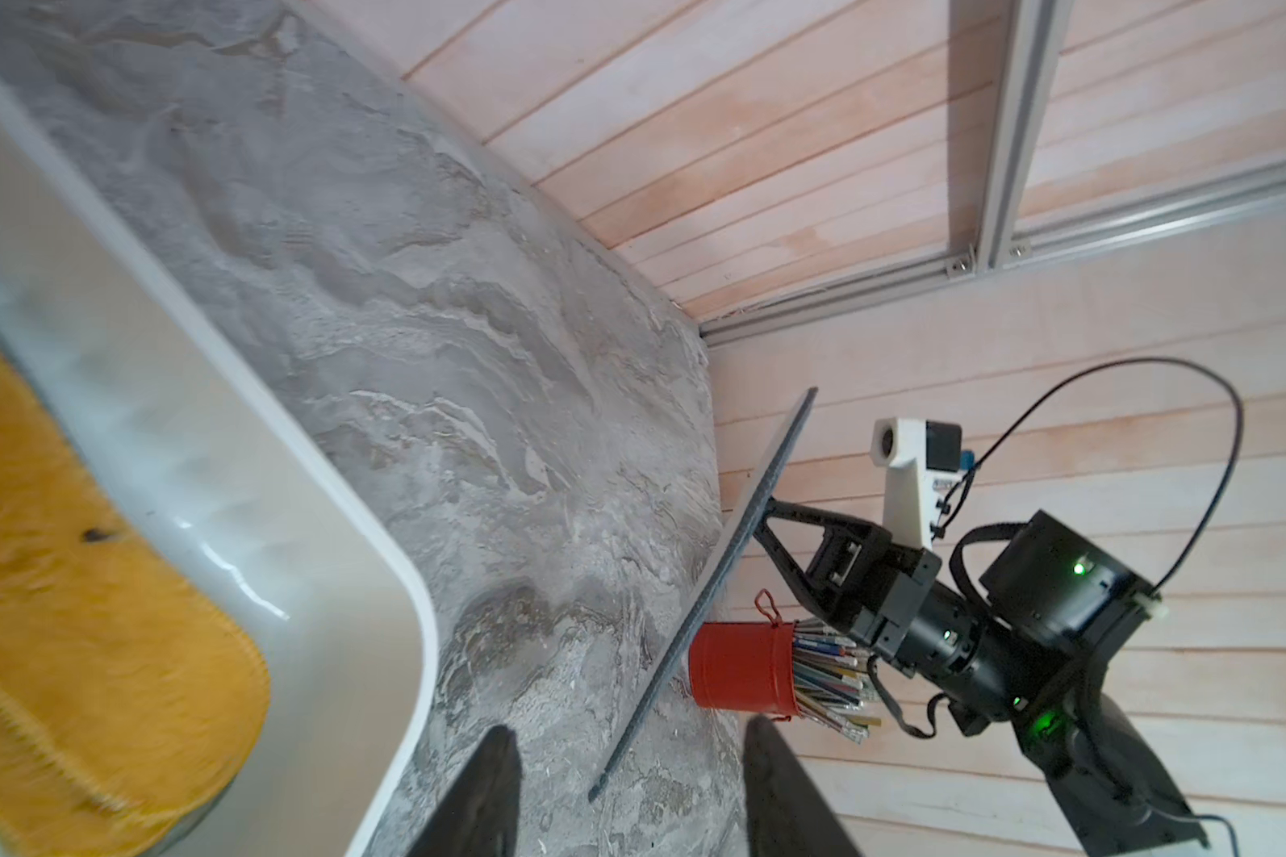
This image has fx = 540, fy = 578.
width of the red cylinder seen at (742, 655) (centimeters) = 11.2
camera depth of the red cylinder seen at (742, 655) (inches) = 22.8
